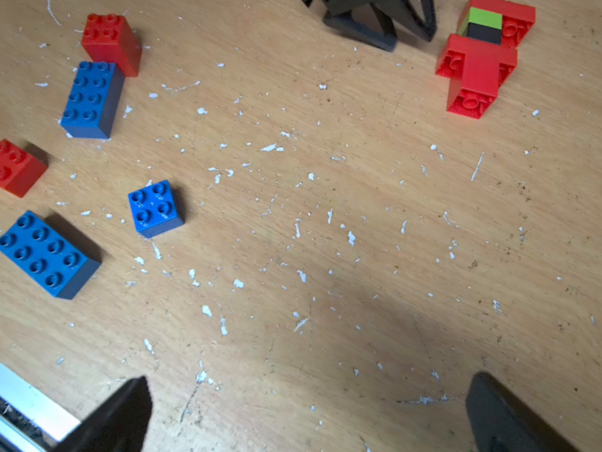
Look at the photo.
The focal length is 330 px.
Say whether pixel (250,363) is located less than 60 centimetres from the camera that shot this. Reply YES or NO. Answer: YES
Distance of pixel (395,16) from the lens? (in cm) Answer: I'd estimate 27.1 centimetres.
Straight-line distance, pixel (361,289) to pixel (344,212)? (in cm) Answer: Looks like 6.0 centimetres.
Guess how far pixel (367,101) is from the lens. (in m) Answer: Around 0.311 metres.
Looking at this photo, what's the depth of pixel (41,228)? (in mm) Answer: Maybe 242 millimetres.
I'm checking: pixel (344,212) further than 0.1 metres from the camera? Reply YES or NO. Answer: YES
